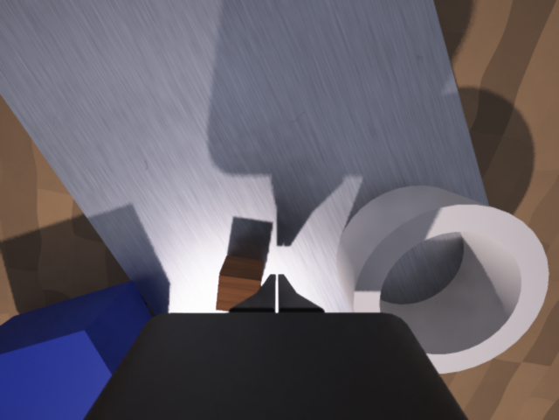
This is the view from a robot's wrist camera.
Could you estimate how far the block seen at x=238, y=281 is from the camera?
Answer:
Estimated at 17.1cm.
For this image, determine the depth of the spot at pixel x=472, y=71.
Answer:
16.6cm, roughly.
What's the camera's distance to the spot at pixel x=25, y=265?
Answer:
Maybe 20.0cm.
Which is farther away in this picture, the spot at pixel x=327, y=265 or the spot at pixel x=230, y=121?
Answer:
The more distant is the spot at pixel x=327, y=265.
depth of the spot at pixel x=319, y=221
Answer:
Around 18.9cm.
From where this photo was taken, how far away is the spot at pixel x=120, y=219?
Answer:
18.8cm, roughly.
